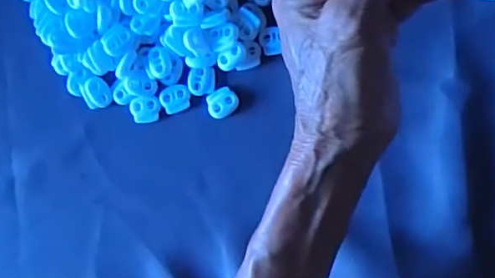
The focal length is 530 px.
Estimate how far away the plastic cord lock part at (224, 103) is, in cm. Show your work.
Edges: (207, 111), (237, 96)
Real size ≈ 2.3 cm
Size in pixels = √((237 - 207)² + (111 - 96)²) = 34 px
Depth = focal length · real size / size in pixels = 530 · 2.3 / 34 = 35.9 cm
